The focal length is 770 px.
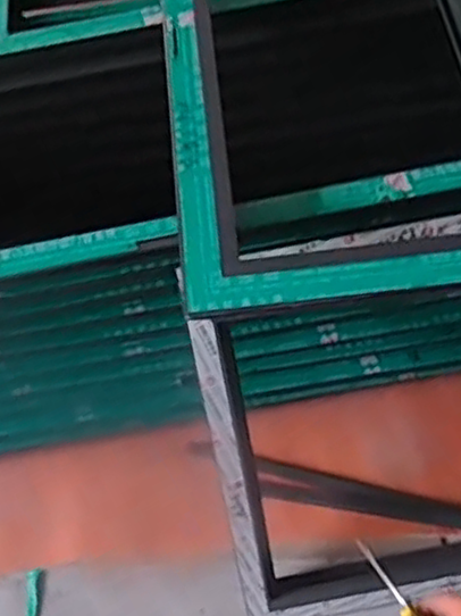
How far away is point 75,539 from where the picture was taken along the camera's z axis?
1.578 meters

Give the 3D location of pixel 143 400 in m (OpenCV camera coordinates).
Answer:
(-0.171, 0.183, 1.504)

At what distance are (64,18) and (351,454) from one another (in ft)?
4.611

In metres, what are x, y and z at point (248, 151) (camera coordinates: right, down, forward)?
(0.039, -0.343, 1.719)

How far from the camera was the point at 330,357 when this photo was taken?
4.797 feet

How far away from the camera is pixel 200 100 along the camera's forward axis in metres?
1.052

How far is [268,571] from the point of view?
1336mm

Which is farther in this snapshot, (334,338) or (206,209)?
(334,338)

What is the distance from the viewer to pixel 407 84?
1608 mm

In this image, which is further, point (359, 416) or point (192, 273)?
point (359, 416)

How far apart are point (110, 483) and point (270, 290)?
2.900 ft

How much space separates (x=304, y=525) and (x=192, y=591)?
24.6 cm

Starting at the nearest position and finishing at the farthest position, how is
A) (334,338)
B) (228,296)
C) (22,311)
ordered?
(228,296), (22,311), (334,338)

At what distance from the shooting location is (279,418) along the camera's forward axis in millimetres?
1551

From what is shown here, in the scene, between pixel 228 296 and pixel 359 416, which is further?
pixel 359 416

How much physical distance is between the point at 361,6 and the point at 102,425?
990 millimetres

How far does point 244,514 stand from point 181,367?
0.965 ft

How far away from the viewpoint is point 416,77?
159.2 cm

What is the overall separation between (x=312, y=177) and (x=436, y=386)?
533mm

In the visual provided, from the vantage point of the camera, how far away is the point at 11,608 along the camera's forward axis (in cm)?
141.5

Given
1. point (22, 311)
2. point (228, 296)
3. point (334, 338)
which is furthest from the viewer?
point (334, 338)

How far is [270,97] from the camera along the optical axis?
1675 millimetres

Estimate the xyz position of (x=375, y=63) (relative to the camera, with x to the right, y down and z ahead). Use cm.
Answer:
(29.7, -50.0, 160.7)
